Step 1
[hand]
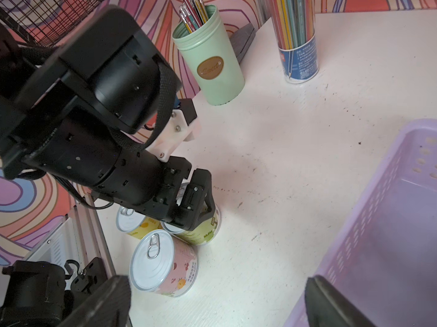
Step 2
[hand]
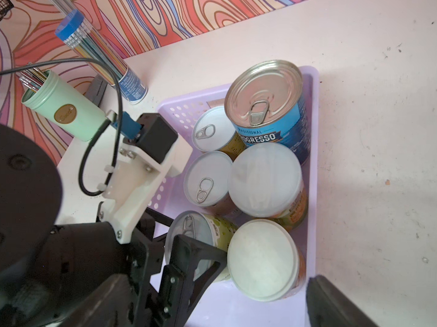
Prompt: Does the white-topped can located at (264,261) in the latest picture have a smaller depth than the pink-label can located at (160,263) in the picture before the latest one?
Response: yes

